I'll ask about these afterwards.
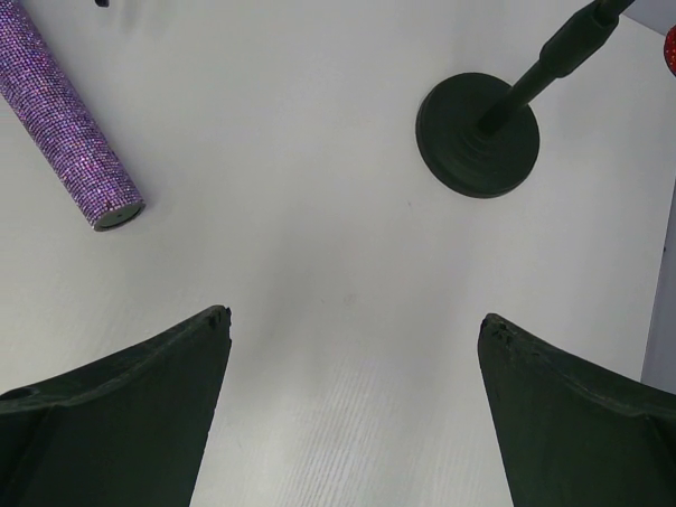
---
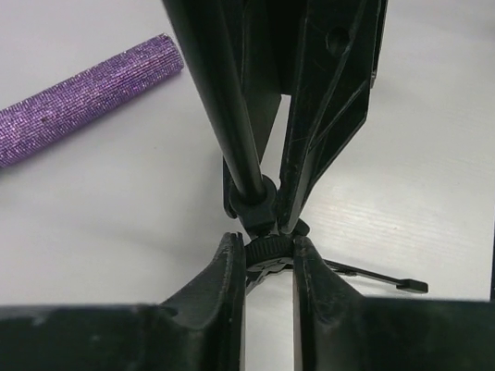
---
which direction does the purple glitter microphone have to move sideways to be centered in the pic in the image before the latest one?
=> right
